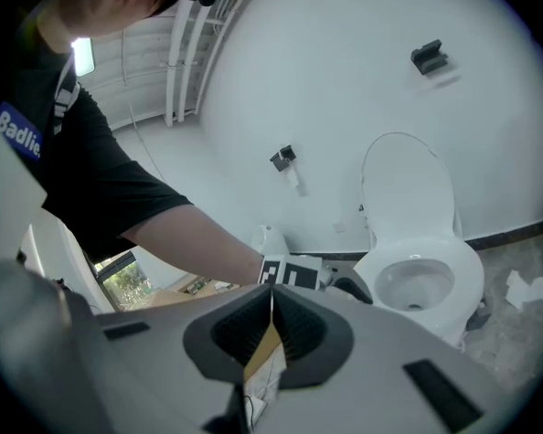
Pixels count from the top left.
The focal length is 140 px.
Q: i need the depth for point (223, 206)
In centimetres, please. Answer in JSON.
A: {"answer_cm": 170.5}
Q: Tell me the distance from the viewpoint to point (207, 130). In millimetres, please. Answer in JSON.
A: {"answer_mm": 1634}
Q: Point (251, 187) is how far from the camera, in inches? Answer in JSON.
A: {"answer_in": 60.5}
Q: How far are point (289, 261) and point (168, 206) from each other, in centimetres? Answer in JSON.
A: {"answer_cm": 19.3}
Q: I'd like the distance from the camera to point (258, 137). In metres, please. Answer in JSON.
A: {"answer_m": 1.151}
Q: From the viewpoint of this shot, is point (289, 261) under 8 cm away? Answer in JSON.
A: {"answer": false}
